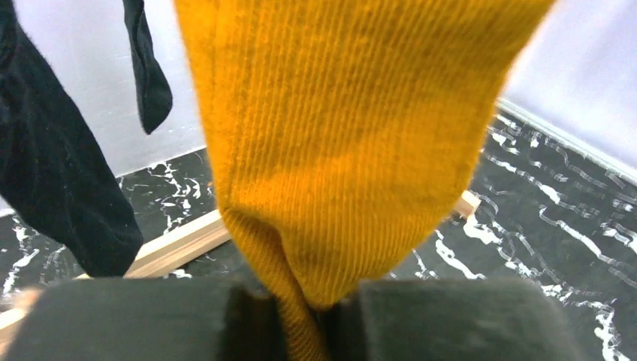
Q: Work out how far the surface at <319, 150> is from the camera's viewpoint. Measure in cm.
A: approximately 6.3 centimeters
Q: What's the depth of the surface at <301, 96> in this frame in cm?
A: approximately 5.8 centimeters
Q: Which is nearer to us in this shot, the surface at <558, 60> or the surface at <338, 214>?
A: the surface at <338, 214>
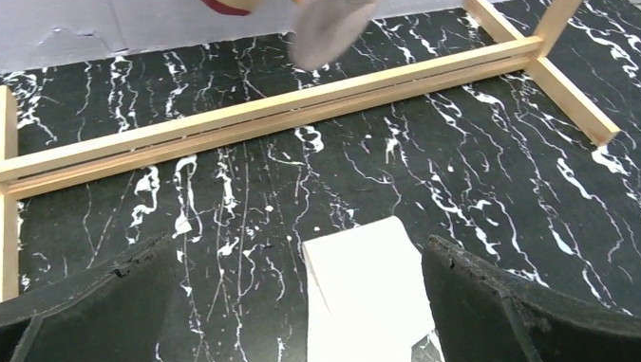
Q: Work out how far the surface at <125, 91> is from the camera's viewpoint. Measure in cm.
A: approximately 45.9 centimeters
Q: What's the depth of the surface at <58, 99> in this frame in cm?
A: approximately 44.6 centimeters
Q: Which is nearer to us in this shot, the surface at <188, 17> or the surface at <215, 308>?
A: the surface at <215, 308>
